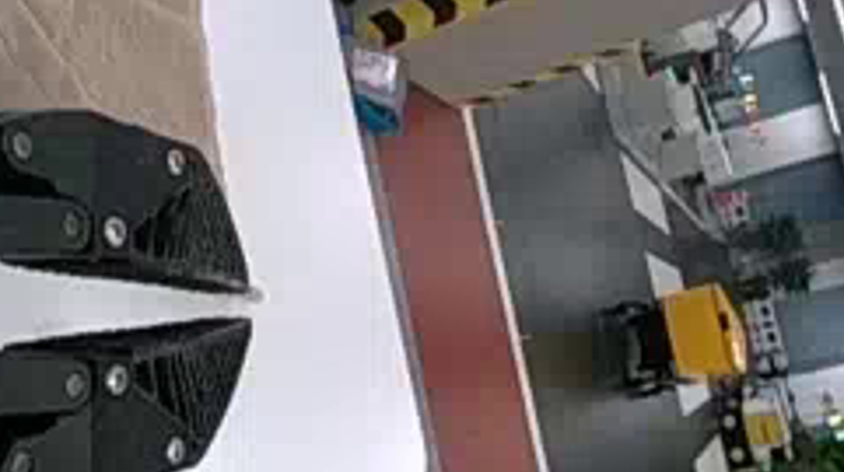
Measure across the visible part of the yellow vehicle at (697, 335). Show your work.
True size ≈ 72.8 cm
Endpoints: (630, 350), (743, 326)
Apparent size = sqrt((743 - 630)^2 + (350 - 326)^2) = 116 px
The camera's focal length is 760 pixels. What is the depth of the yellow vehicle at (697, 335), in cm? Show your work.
Depth = focal length * true size / apparent size = 760 * 72.8 / 116 = 477.0 cm
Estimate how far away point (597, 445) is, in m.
4.003
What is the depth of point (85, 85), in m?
0.380
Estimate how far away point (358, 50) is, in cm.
229.7
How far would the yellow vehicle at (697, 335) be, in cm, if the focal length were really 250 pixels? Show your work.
Depth = focal length * true size / apparent size = 250 * 72.8 / 116 = 156.9 cm
